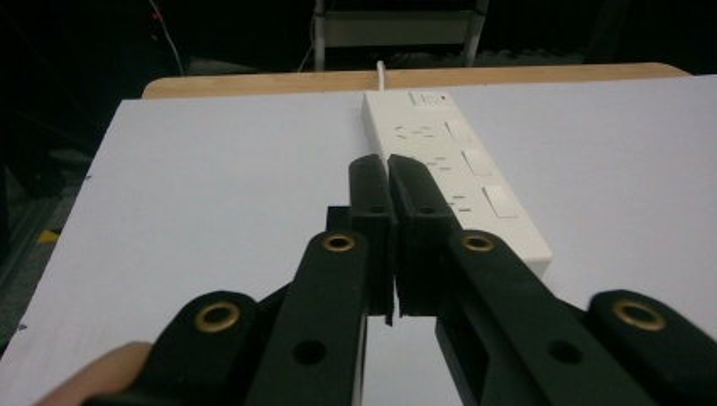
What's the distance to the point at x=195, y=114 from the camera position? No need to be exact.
Approx. 36 cm.

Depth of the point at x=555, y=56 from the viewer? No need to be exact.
Approx. 255 cm.

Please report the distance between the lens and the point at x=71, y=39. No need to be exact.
Approx. 119 cm.

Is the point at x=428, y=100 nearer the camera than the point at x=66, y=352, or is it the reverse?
The point at x=66, y=352.

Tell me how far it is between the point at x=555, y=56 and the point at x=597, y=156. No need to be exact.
Approx. 267 cm.

